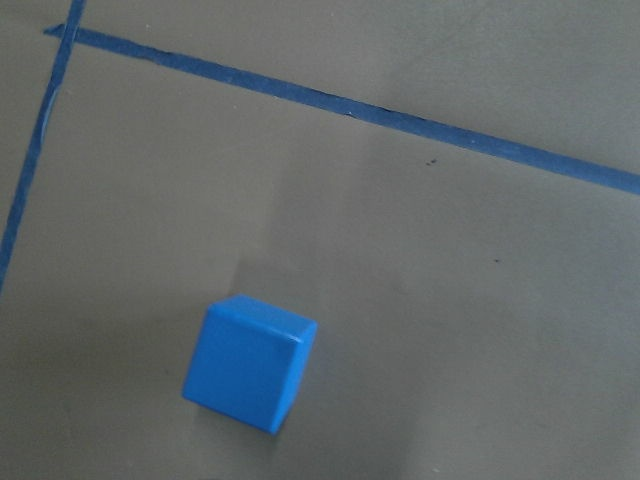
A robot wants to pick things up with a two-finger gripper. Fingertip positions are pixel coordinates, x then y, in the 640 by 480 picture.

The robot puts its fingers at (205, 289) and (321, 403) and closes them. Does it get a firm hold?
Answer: Yes

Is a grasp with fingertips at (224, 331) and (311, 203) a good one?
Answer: No

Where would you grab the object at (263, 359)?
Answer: [[196, 331], [318, 376]]

